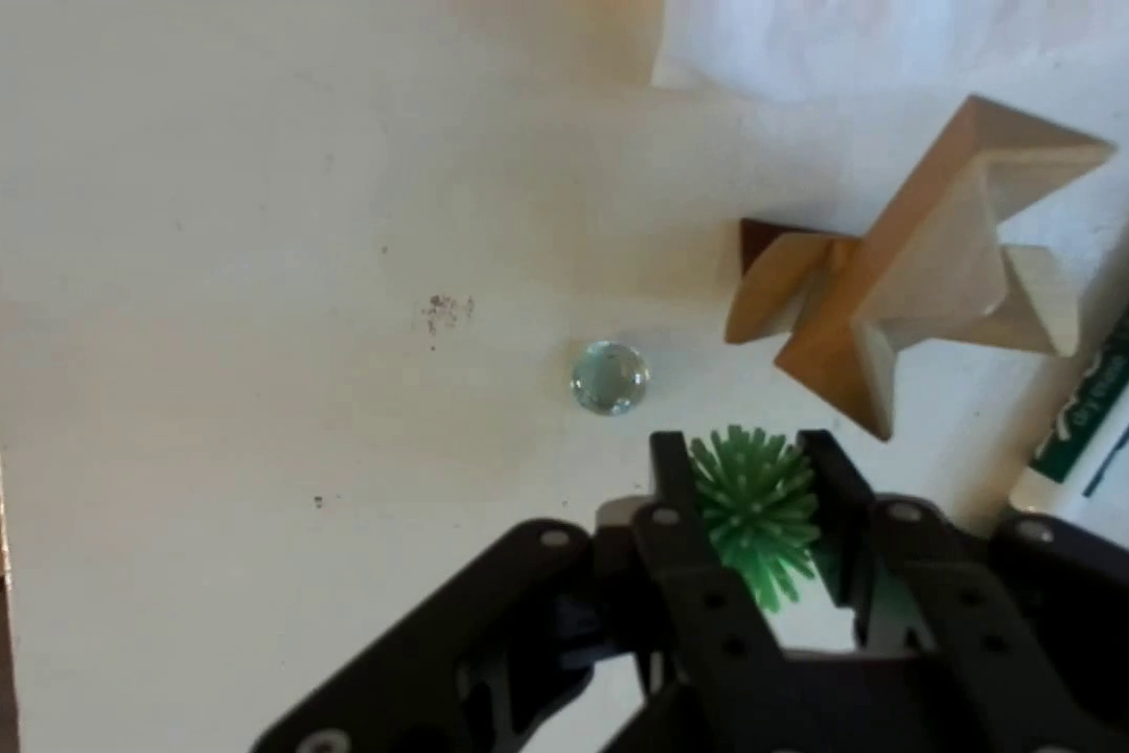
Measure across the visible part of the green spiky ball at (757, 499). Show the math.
Actual size ~ 3.9 cm
Endpoints: (744, 426), (778, 610)
Apparent size = sqrt((778 - 744)**2 + (610 - 426)**2) = 187 px
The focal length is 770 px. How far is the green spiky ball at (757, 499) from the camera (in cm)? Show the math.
Depth = focal length * actual size / apparent size = 770 * 3.9 / 187 = 16.1 cm
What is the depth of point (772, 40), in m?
0.167
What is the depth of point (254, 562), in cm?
20.8
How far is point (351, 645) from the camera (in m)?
0.218
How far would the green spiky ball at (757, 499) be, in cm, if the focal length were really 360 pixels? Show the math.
Depth = focal length * actual size / apparent size = 360 * 3.9 / 187 = 7.5 cm
